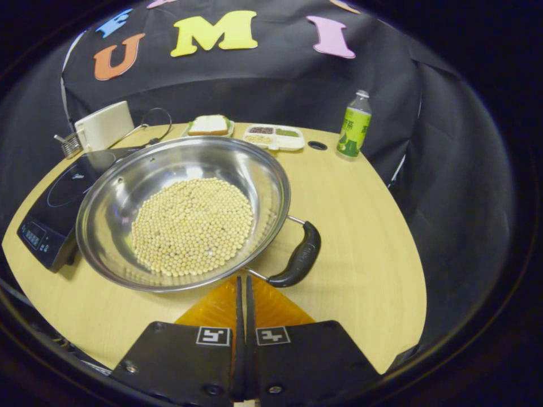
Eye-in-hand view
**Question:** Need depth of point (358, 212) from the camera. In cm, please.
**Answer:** 28

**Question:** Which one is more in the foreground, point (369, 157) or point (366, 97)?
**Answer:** point (366, 97)

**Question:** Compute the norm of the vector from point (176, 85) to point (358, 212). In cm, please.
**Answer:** 80

